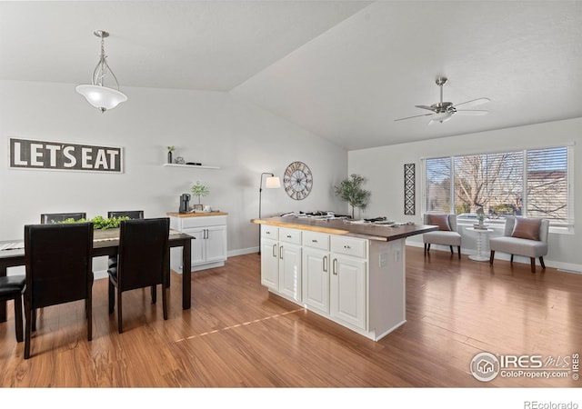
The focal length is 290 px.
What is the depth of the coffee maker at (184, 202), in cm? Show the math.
Edge pixels: (185, 193), (183, 213)
Actual size ~ 33.1 cm
Size in pixels = sqrt((185 - 183)**2 + (213 - 193)**2) = 20 px
Distance = focal length * actual size / size in pixels = 290 * 33.1 / 20 = 479.9 cm
